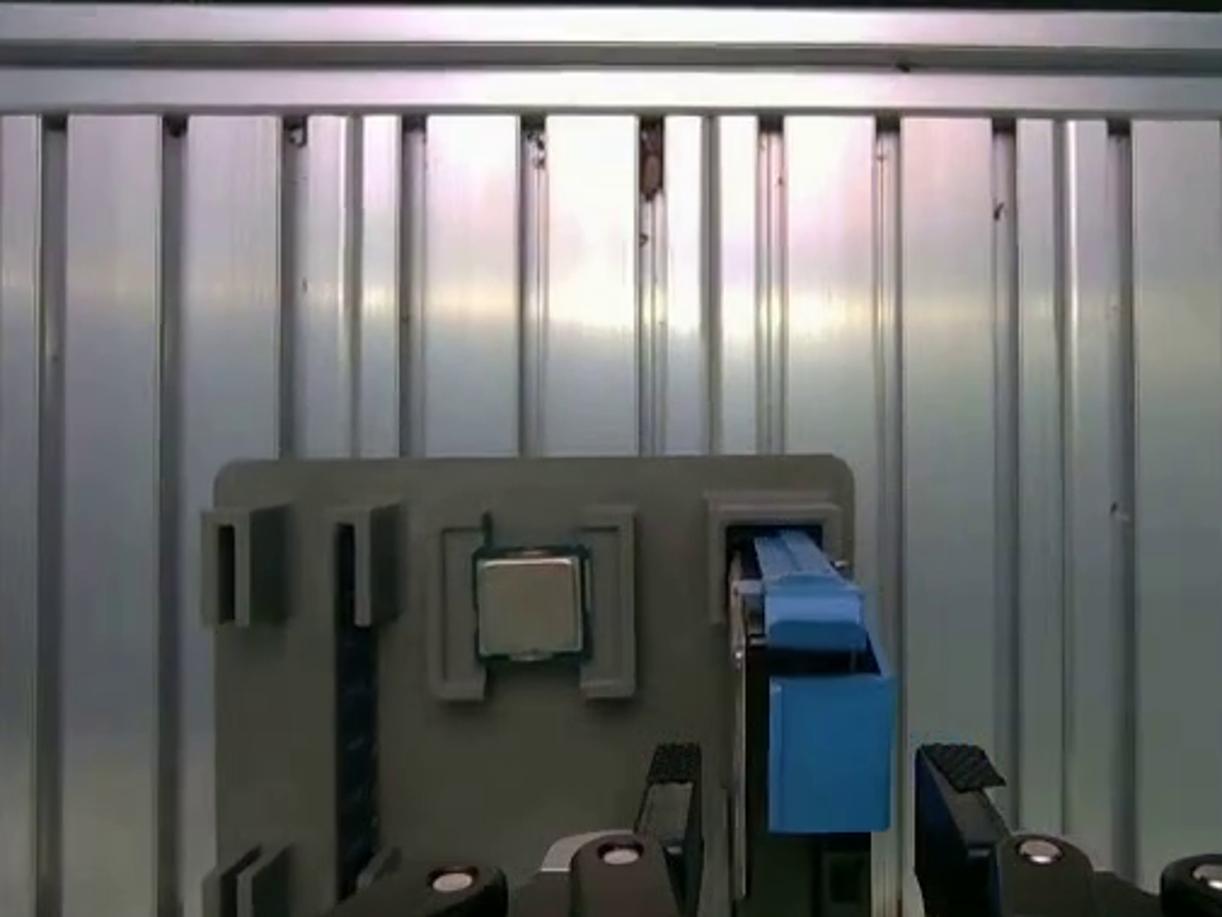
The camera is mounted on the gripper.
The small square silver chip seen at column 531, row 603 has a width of 3.2cm.
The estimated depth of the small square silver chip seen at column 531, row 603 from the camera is 29.7cm.
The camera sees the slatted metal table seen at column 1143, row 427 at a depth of 32.5cm.
